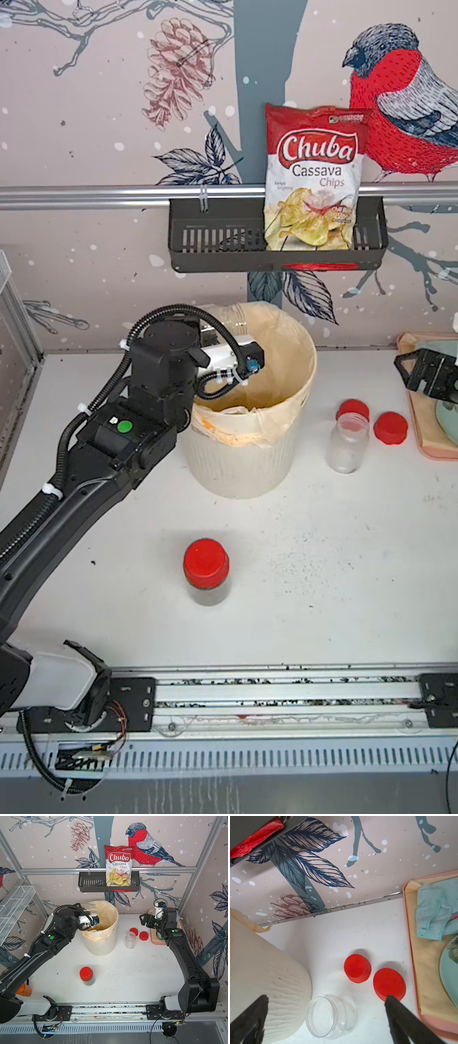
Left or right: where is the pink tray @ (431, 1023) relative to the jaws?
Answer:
right
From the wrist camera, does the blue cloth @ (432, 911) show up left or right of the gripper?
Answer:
right
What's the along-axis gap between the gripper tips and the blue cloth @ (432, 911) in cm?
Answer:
25.4 centimetres
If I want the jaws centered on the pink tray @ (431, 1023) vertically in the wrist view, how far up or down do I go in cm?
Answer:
down by 17.9 centimetres
